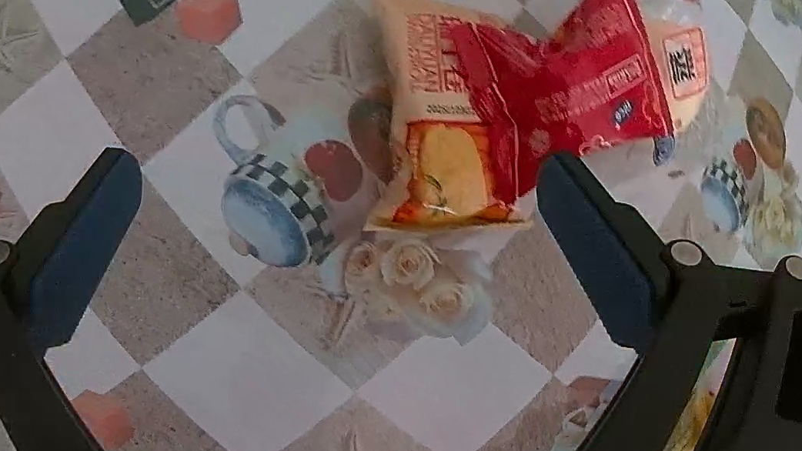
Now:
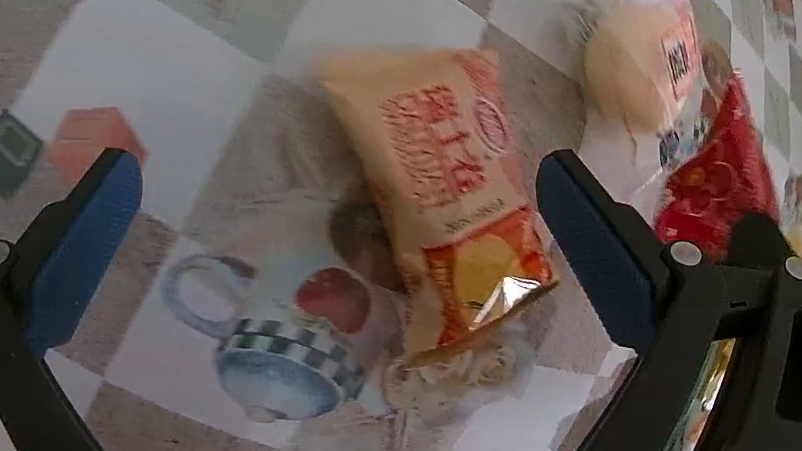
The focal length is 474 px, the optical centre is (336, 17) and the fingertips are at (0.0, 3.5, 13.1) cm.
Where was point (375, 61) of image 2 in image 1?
out of view
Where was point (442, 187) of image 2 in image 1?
[433, 79]
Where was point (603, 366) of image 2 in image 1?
[560, 369]
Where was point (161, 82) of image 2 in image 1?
out of view
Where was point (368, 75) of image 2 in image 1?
out of view
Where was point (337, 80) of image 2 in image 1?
out of view
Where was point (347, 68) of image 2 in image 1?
out of view
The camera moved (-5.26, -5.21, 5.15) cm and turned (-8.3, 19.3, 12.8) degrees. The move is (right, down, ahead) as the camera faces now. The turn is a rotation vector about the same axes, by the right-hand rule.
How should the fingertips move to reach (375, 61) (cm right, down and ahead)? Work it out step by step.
Match in image 1: out of view, so can't triangulate
Depth ≈ 14.4 cm
Right of the camera = (x - centre x) · depth / focal length = (375 - 336) · 14.4 / 474 = 1.2 cm
Down from the camera = (y - centre y) · depth / focal length = (61 - 17) · 14.4 / 474 = 1.3 cm
Offset = (right, down, depth) - fingertips = (1.2, 1.3, 14.4) - (0.0, 3.5, 13.1) = (1.2, -2.2, 1.3) cm
If I closed now, would that point be between the fingertips? no
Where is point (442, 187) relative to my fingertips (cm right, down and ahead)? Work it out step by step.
Match in image 1: (433, 79)
Lens distortion: small
Without the rotation = (433, 79) rotated by (8.3, -19.3, -12.8) degrees = (276, 5)
Disparity in y = 5 - 187 = -182 px
Pixels from centre = 5 - 17 = -12 px
Depth = (focal length · move down - pixels from centre · move ahead) / disparity = (474 · (-5.21) - (-12) · 5.15) / (-182) = (-2469.54 - (-61.8)) / (-182) = -2407.74 / (-182) = 13.2 cm
Right of the camera ≈ 3.2 cm
Down from the camera ≈ 5.0 cm
Offset = (right, down, depth) - fingertips = (3.2, 5.0, 13.2) - (0.0, 3.5, 13.1) = (3.2, 1.5, 0.1) cm
If I closed now, would that point be between the fingertips? maybe
